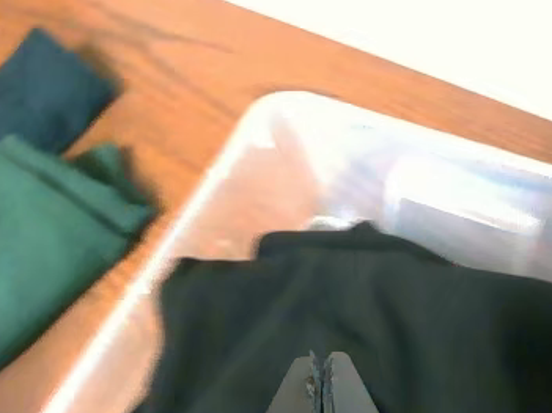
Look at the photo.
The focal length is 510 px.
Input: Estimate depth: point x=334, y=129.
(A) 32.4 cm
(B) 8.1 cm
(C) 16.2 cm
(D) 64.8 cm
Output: A
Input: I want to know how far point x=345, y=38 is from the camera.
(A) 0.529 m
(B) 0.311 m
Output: A
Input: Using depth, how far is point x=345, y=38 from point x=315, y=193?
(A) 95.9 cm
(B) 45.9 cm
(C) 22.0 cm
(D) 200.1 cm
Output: C
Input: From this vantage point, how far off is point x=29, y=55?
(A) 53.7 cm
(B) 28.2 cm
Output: A
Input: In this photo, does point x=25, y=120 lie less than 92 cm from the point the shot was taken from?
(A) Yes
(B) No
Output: A
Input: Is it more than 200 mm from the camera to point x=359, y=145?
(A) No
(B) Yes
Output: B
